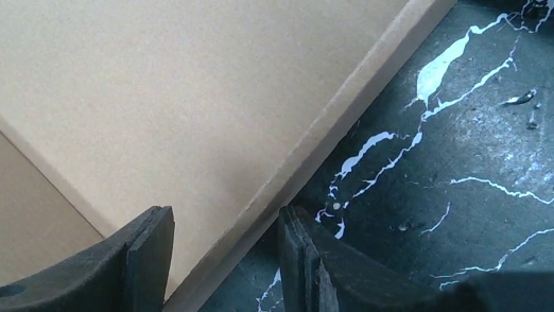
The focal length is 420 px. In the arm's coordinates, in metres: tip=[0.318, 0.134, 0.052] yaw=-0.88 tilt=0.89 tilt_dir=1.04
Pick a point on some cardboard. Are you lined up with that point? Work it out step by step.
Cardboard: at (121, 63)
Spot straight below the gripper: (257, 200)
Offset right in the picture ≈ -0.069 m
Offset up in the picture ≈ 0.064 m
Picture right, in the arm's axes = (cos(yaw), sin(yaw)) = (cos(-0.88), sin(-0.88)) = (0.637, -0.771)
Picture up, in the arm's axes = (-sin(yaw), cos(yaw)) = (0.771, 0.637)
Move = offset right × picture right + offset up × picture up = -0.069 × (0.637, -0.771) + 0.064 × (0.771, 0.637) = (0.005, 0.094) m
New position = tip + move = (0.318, 0.134) + (0.005, 0.094) = (0.323, 0.228) m
Length of the move = √(0.005² + 0.094²) = 0.094 m
Lined up (within 0.02 m)? 0.094 ≥ 0.02, so no
